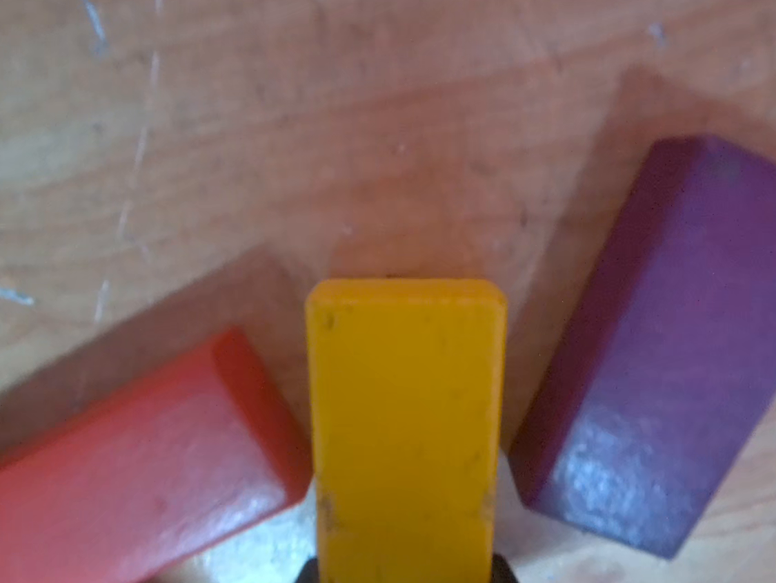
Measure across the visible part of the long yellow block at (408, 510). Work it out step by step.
Physical size ≈ 2.9 cm
Edge pixels: (317, 510), (492, 510)
Size in pixels = 492 − 317 = 175 px
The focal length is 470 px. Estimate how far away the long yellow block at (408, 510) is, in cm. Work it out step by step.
Depth = focal length × physical size ÷ size in pixels = 470 × 2.9 ÷ 175 = 7.8 cm
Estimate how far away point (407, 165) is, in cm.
7.9
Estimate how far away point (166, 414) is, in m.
0.075
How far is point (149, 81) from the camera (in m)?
0.077
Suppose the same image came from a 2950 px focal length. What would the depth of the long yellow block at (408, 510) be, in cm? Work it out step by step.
Depth = focal length × physical size ÷ size in pixels = 2950 × 2.9 ÷ 175 = 48.9 cm
